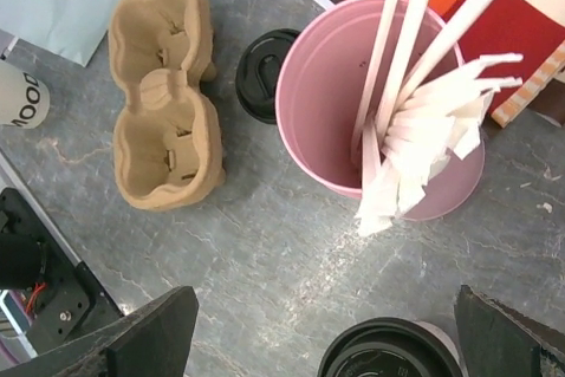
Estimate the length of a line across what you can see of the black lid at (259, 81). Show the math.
True size ≈ 7.9 cm
Edge pixels: (251, 115), (273, 30)
Size in the image = √((273 - 251)² + (115 - 30)²) = 88 px
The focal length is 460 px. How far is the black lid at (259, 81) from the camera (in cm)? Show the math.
Depth = focal length · true size / size in the image = 460 · 7.9 / 88 = 41.3 cm
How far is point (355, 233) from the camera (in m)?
0.400
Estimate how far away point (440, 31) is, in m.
0.229
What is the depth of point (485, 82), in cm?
16.3
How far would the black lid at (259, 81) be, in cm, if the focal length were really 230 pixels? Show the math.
Depth = focal length · true size / size in the image = 230 · 7.9 / 88 = 20.6 cm
